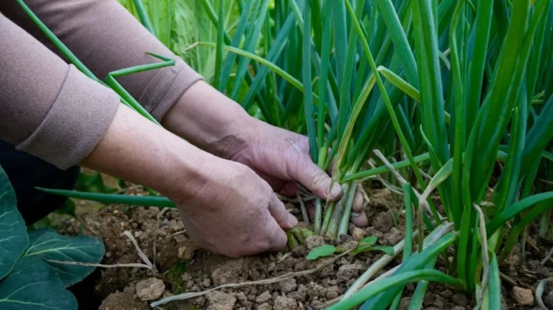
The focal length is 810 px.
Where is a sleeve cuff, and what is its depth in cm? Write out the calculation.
Pixel: (73, 121)
Edge pixels: (44, 160), (101, 86)
Apparent size = sqrt((101 - 44)^2 + (160 - 86)^2) = 93 px
True size ≈ 9.5 cm
Distance from the camera = focal length * true size / apparent size = 810 * 9.5 / 93 = 82.7 cm
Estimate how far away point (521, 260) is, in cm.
87.4
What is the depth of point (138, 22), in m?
1.088
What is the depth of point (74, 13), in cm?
106.2
